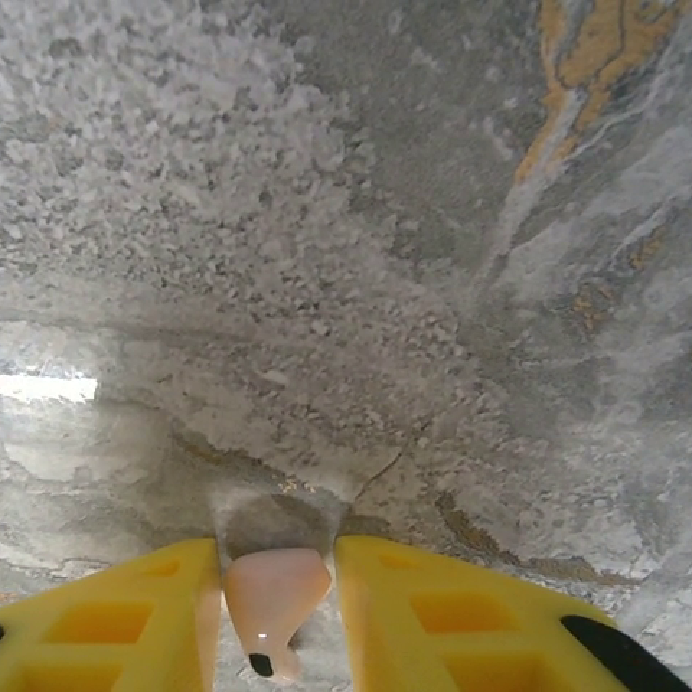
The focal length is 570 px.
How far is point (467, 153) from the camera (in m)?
0.063
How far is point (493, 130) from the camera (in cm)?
6.2
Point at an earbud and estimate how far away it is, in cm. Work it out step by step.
Location: (274, 587)
Edge pixels: (224, 591), (306, 619)
Apparent size = √((306 − 224)² + (619 − 591)²) = 87 px
Actual size ≈ 1.4 cm
Depth = focal length × actual size / apparent size = 570 × 1.4 / 87 = 9.2 cm
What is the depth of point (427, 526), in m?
0.088
